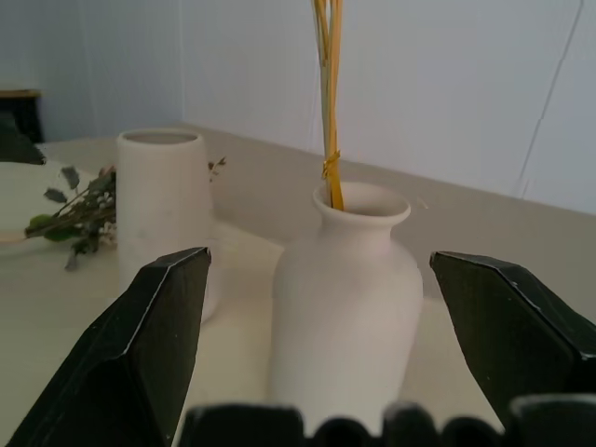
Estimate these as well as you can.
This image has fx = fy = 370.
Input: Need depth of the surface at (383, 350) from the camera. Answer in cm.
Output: The depth is 17.8 centimetres.
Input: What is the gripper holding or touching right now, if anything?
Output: Nothing, as far as I can see.
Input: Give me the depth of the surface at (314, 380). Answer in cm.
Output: About 18.8 centimetres.
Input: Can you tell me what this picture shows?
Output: Two matte white vases stand on a pale surface near a sprig of dried-looking leaves and flowers, with yellow stems in the nearer vase and dark gripper fingers in the foreground.
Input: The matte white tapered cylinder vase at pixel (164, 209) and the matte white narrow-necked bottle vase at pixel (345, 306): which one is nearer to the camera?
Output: Closer: the matte white narrow-necked bottle vase
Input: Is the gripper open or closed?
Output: Open.
